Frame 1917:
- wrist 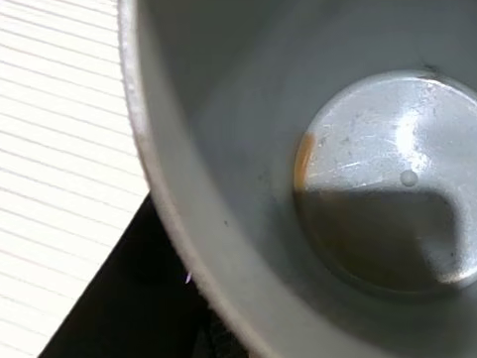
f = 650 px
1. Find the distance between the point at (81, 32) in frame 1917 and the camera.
Around 8.2 inches
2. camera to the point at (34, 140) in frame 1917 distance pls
Around 7.7 inches
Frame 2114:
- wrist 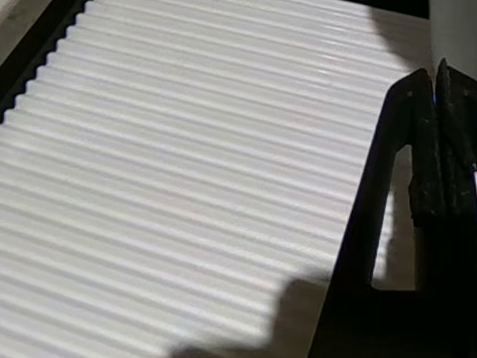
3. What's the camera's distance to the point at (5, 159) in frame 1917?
Around 7.7 inches
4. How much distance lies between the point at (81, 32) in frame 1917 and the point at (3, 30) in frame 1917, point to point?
Around 0.9 inches
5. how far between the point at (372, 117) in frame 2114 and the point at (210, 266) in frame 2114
Around 2.1 inches
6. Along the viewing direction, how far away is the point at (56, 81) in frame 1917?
Around 8.0 inches
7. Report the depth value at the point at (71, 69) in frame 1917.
Around 8.0 inches
